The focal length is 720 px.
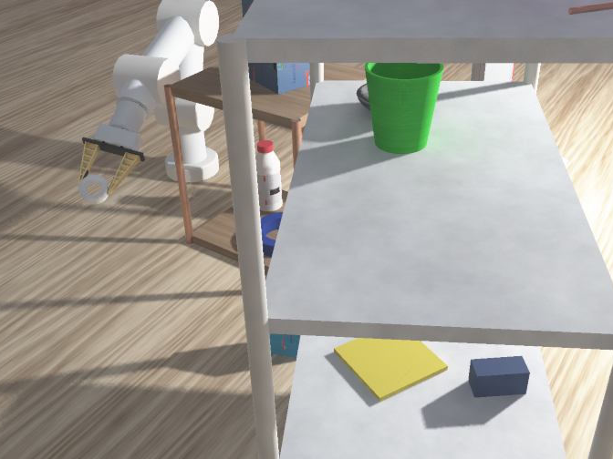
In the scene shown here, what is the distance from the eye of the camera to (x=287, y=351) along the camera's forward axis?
3.518 feet

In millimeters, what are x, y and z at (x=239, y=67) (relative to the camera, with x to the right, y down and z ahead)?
(-37, -90, 403)

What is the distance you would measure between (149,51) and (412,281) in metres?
0.98

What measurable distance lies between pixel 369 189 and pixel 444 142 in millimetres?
123

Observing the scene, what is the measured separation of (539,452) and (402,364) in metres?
0.15

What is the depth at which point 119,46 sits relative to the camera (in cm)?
232.2

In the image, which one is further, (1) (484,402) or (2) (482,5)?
(1) (484,402)

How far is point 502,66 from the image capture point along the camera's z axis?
1394mm

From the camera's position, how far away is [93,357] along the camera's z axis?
1089mm

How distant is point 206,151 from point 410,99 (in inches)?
38.01

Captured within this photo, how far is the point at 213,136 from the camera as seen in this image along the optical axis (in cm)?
173.2

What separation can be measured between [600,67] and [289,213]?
167.9 centimetres

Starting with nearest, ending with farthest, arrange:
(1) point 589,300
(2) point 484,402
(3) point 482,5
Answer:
(3) point 482,5 → (1) point 589,300 → (2) point 484,402

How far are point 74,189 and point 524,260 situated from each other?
3.877ft

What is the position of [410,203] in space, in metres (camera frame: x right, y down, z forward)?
(0.091, -0.023, 0.634)

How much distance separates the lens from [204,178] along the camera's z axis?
1.54m

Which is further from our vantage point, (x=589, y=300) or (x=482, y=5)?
(x=589, y=300)

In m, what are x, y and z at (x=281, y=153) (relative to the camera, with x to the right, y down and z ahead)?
(-0.057, -0.173, 1.643)

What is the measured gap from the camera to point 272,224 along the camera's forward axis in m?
1.33

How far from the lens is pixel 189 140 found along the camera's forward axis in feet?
4.95

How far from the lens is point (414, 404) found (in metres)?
0.70

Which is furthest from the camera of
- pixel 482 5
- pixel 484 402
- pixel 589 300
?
pixel 484 402

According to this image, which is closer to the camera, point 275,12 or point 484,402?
point 275,12
